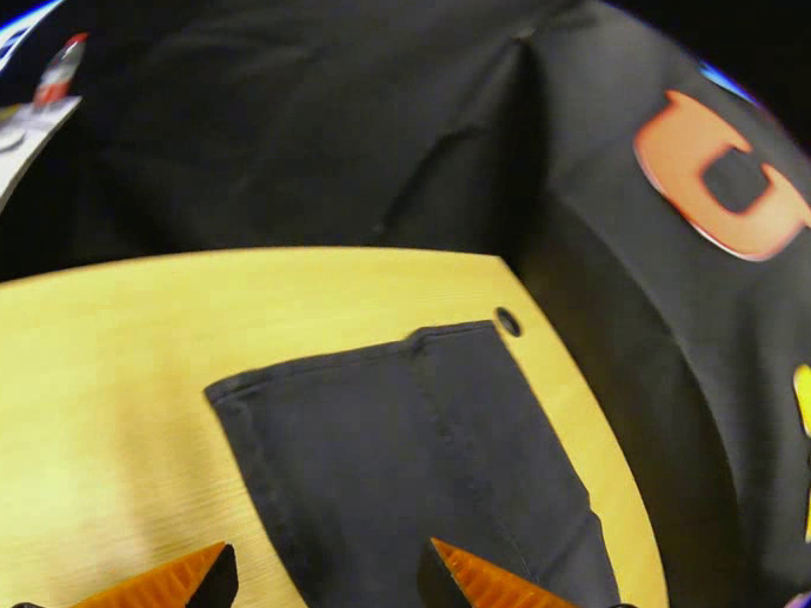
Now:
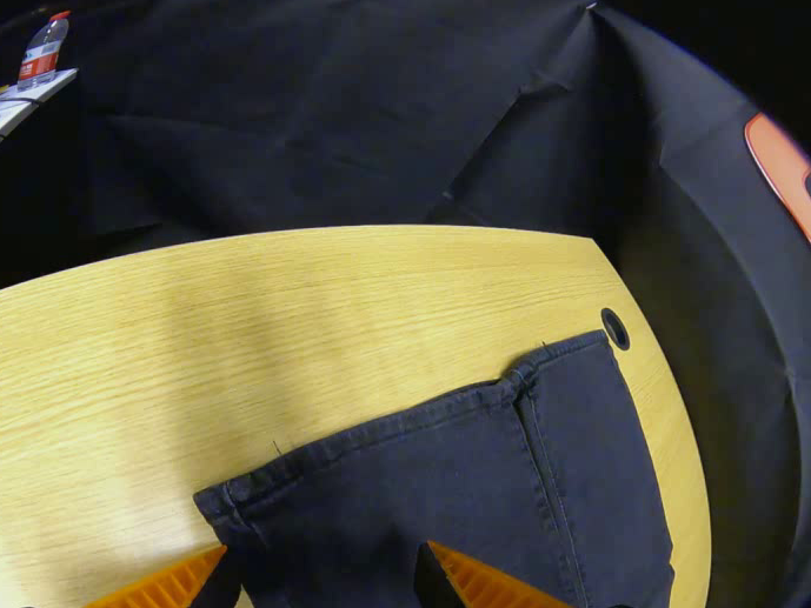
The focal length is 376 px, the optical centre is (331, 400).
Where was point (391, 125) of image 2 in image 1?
[332, 168]
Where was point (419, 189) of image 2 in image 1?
[353, 224]
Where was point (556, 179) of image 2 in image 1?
[467, 210]
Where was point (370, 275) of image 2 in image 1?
[320, 278]
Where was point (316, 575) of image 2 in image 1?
[300, 470]
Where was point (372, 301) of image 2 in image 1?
[323, 295]
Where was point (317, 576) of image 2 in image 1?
[301, 471]
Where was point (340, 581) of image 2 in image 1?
[319, 476]
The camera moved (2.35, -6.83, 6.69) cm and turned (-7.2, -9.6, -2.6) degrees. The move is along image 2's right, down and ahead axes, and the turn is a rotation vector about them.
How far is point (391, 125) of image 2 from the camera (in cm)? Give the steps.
Match in image 1: (332, 168)
Lens distortion: too large to triangulate
Depth ≈ 42.7 cm
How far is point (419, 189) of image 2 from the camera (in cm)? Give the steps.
Match in image 1: (353, 224)
Lens distortion: too large to triangulate
Depth ≈ 52.1 cm
